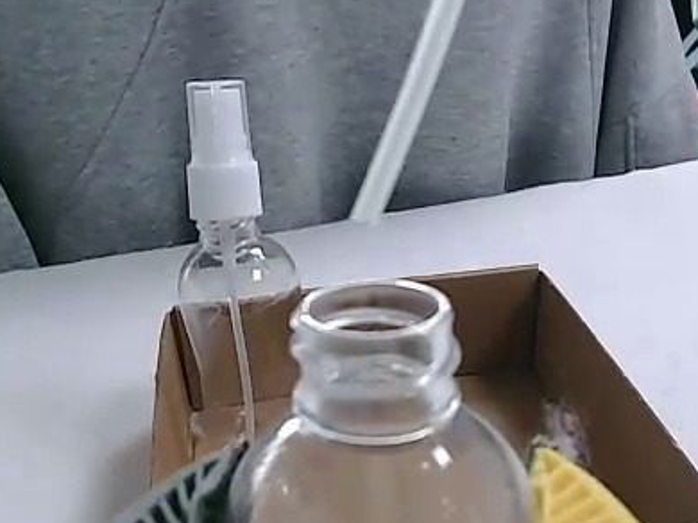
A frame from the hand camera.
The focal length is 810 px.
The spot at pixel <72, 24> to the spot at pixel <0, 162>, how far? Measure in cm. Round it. 10 cm
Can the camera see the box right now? yes
